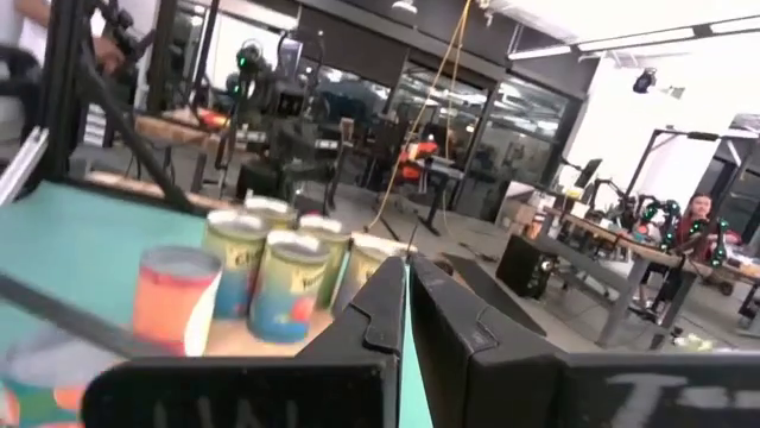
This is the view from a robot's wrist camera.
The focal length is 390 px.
### Give the true size of the can located at (x=291, y=272) along its longest axis. I need it in meters.
approx. 0.112 m

### Width across the can located at (x=291, y=272), please. I need it in meters.
approx. 0.059 m

### So how far away from us is the can located at (x=291, y=272) in this picture, in meters?
approx. 0.360 m

